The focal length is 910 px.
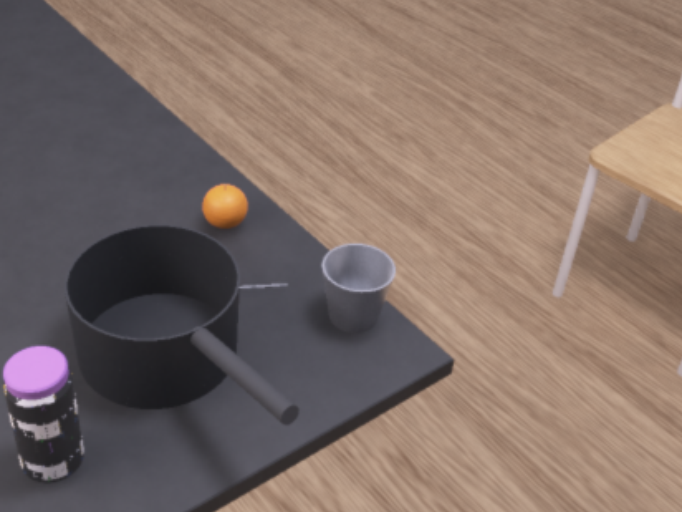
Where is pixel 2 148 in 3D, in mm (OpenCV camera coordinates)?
(-538, -171, 1419)

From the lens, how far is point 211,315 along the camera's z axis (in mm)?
1164

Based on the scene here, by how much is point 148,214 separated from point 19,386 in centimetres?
48.8

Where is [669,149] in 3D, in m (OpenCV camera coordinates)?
(0.814, -0.265, 2.291)

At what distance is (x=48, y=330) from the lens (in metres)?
1.127

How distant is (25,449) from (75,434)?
5.1cm

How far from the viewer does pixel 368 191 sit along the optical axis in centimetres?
284.7

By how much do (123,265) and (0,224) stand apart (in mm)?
258

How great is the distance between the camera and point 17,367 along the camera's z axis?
2.910 feet

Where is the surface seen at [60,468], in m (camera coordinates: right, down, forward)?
(-0.293, 0.220, 0.945)

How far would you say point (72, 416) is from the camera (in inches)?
36.29

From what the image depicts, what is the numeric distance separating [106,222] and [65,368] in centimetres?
44.0

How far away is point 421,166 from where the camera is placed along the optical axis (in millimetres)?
2974

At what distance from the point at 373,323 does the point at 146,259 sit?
0.300m

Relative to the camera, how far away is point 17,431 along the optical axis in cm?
91.0

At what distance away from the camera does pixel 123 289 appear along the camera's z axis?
115.9 cm

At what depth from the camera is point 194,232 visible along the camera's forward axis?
1.117m
